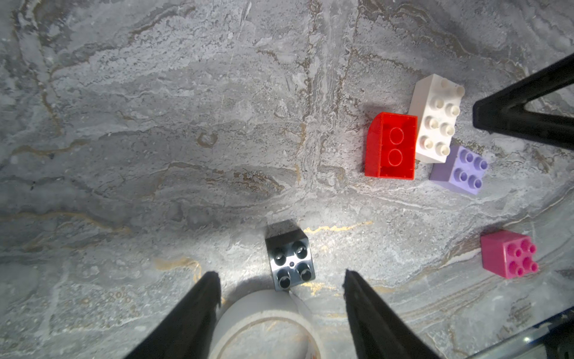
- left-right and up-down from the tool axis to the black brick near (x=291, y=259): 0.6 centimetres right; 3.6 centimetres down
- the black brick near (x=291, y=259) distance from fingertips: 5.7 centimetres
